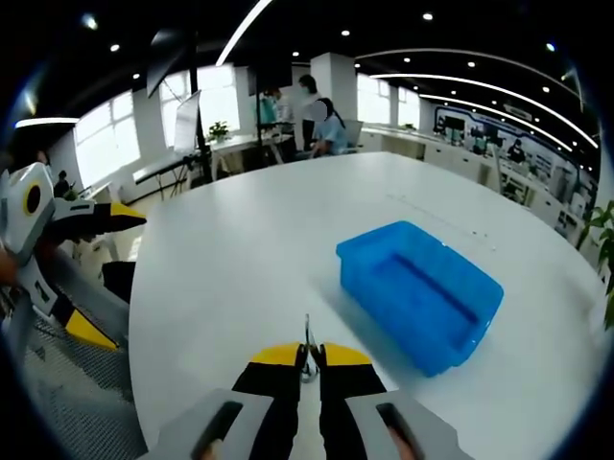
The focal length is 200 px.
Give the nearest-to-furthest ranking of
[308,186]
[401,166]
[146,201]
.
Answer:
[308,186] → [401,166] → [146,201]

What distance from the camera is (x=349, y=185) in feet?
1.744

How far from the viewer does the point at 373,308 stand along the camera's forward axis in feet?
0.628

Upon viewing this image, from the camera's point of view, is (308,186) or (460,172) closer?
(308,186)

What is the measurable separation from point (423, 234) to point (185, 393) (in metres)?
0.324

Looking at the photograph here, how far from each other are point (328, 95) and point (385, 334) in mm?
3950

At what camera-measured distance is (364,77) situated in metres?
3.660

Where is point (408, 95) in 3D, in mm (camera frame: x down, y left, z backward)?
(-4395, -2917, -4254)

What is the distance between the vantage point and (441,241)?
30.8 centimetres

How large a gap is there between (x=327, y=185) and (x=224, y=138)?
2.930 m

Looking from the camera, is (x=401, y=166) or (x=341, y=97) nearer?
(x=401, y=166)

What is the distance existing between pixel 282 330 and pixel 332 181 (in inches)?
18.21

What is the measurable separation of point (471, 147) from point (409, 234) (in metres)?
5.567

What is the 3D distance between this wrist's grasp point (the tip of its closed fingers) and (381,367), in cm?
8.4

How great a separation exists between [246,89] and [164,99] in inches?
67.75

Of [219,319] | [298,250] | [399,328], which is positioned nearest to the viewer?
[399,328]

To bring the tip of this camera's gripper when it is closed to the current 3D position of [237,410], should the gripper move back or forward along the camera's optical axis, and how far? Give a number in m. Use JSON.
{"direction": "back", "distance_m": 0.080}

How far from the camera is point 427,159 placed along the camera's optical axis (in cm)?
209.8

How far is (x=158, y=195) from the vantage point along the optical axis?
3.114m

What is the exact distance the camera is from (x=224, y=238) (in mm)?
336

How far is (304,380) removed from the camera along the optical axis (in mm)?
148

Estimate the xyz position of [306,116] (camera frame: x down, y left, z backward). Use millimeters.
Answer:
(-1517, 31, -2067)

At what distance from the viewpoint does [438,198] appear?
0.464 meters

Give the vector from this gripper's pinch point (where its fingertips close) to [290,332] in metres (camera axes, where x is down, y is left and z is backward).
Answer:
(0.027, 0.023, -0.066)

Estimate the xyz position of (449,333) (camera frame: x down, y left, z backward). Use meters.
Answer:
(0.096, -0.152, -0.166)

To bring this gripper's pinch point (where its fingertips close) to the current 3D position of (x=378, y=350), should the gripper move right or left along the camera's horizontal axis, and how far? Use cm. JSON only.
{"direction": "right", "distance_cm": 6.2}

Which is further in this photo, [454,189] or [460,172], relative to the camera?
[460,172]
